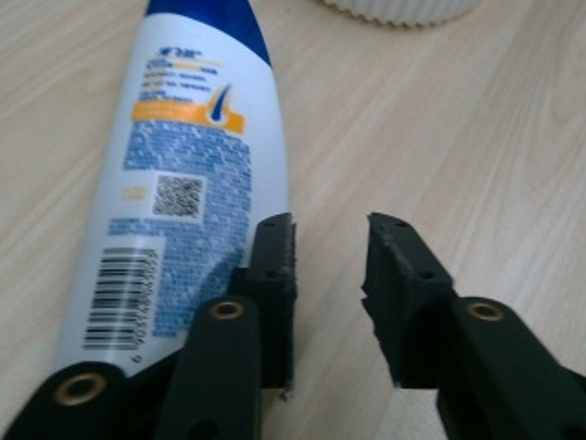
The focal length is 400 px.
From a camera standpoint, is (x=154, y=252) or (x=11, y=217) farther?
(x=11, y=217)

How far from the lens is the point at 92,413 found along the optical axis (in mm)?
53

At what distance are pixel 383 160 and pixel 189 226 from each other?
0.302ft

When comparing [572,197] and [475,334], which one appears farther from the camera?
[572,197]

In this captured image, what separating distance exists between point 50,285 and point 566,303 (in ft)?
0.62

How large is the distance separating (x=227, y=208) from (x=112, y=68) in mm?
106

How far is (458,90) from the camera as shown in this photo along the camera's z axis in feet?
0.62

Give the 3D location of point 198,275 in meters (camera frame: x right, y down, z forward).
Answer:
(-0.025, 0.015, 0.108)

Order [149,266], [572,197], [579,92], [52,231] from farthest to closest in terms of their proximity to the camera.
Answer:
[579,92], [572,197], [52,231], [149,266]

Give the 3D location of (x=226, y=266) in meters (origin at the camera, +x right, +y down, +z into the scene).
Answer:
(-0.019, 0.013, 0.112)

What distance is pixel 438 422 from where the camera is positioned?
128 mm

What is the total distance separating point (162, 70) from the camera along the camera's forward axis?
13.2cm

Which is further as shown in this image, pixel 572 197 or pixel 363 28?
pixel 363 28

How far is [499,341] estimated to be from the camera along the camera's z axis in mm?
62

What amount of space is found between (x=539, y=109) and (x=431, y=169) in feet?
0.23

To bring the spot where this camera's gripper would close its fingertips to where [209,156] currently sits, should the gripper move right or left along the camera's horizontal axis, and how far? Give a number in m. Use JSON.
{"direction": "left", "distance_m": 0.036}

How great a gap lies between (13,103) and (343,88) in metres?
0.14

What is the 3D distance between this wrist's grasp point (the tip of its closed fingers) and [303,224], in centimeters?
4.1

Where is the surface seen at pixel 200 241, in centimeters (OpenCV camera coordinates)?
(-2.6, 0.6, 11.1)

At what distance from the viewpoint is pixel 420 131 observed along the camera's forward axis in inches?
6.95

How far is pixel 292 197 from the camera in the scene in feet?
0.52

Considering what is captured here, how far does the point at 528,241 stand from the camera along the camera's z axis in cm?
15.8

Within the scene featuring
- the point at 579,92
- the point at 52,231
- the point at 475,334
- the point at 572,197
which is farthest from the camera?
the point at 579,92

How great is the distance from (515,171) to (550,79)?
6.3 cm

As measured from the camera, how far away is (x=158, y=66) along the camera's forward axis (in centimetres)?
13.3

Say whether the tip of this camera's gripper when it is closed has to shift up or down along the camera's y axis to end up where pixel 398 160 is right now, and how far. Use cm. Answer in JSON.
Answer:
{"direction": "up", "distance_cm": 3.3}

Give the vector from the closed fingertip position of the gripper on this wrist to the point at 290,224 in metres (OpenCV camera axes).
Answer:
(-0.011, -0.006, -0.013)
